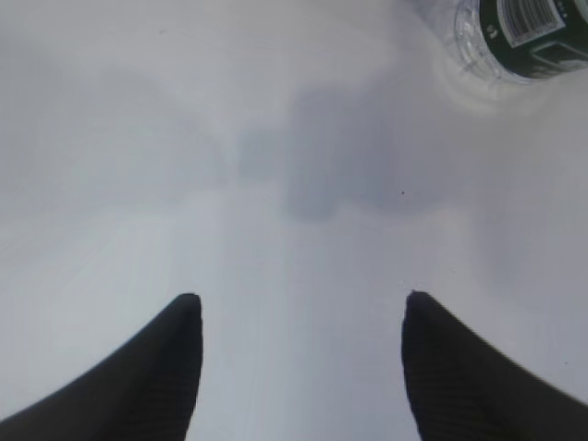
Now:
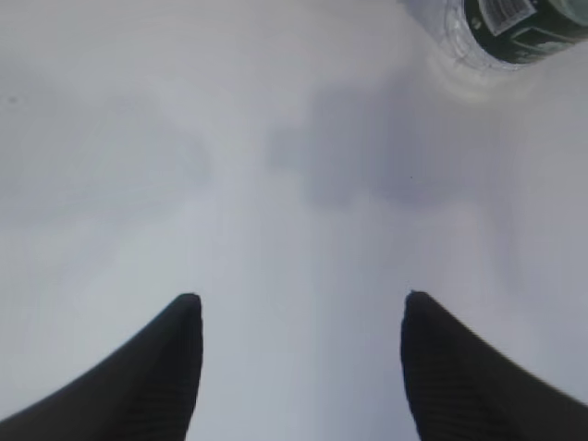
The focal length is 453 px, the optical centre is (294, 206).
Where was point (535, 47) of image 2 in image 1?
[557, 64]
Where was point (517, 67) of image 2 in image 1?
[530, 81]
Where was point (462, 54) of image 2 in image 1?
[470, 60]
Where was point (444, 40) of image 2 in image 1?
[452, 44]
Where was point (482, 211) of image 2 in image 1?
[479, 232]
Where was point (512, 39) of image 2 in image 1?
[532, 53]
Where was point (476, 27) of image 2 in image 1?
[491, 35]
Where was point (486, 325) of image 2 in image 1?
hidden
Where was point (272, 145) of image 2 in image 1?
[257, 151]
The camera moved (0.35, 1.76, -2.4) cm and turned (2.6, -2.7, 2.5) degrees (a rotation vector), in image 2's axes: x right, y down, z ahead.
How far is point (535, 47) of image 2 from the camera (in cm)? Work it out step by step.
Match in image 1: (557, 64)
Lens distortion: small
Without the rotation = (557, 64) rotated by (-2.6, 2.7, -2.5) degrees = (576, 71)
Shift in x = 576 − 535 = 41 px
Pixels from centre = 576 − 294 = 282 px
Depth = (focal length × move right − pixels from centre × move ahead) / shift = (453 × 0.35 − 282 × (-2.4)) / 41 = (158.55 − (-676.8)) / 41 = 835.35 / 41 = 20.4 cm
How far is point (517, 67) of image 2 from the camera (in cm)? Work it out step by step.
Match in image 1: (530, 81)
Lens distortion: small
Without the rotation = (530, 81) rotated by (-2.6, 2.7, -2.5) degrees = (549, 89)
Shift in x = 549 − 517 = 32 px
Pixels from centre = 549 − 294 = 255 px
Depth = (focal length × move right − pixels from centre × move ahead) / shift = (453 × 0.35 − 255 × (-2.4)) / 32 = (158.55 − (-612)) / 32 = 770.55 / 32 = 24.1 cm
